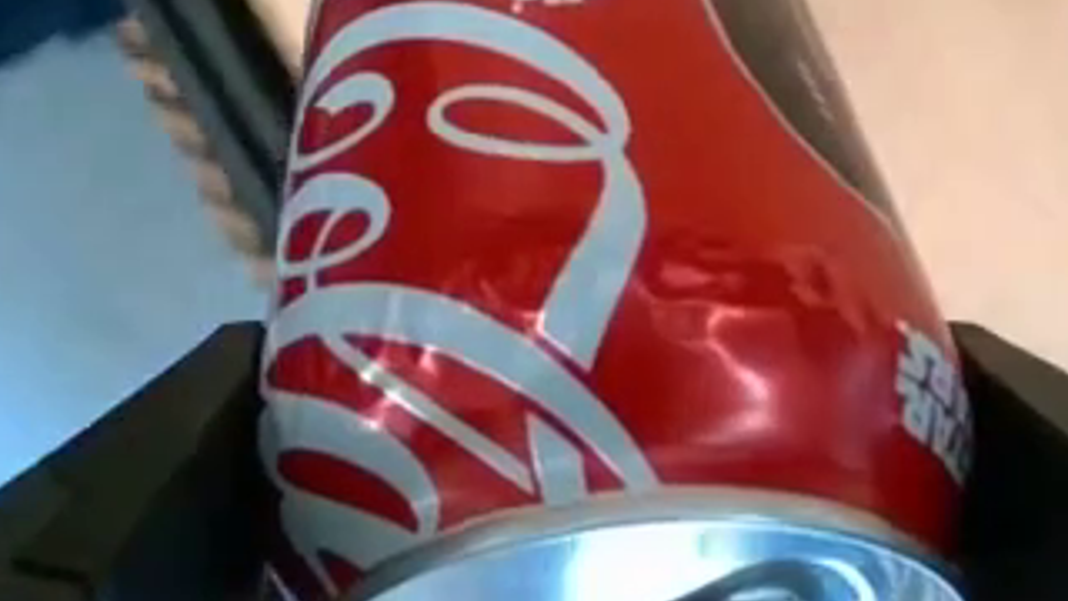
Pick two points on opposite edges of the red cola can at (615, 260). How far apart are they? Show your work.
Physical span ≈ 5.0 cm
Edge pixels: (278, 260), (916, 260)
Apparent span = 916 - 278 = 638 px
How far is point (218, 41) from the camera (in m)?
0.253
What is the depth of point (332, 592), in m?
0.076
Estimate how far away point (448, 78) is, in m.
0.088
